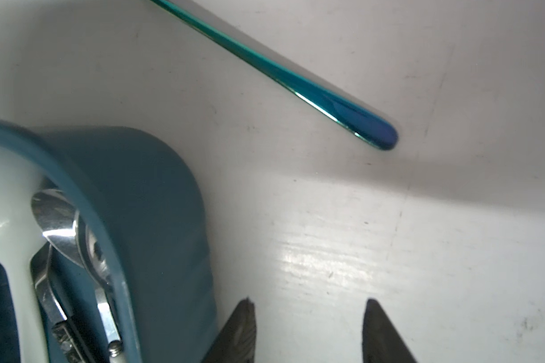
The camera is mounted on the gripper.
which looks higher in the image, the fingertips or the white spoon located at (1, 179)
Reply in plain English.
The white spoon located at (1, 179) is higher in the image.

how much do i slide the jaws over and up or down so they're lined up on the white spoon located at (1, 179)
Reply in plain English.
Relative to where the gripper currently aims, the white spoon located at (1, 179) lies 5.7 inches to the left and 0.4 inches up.

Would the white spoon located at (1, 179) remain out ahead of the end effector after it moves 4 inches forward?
no

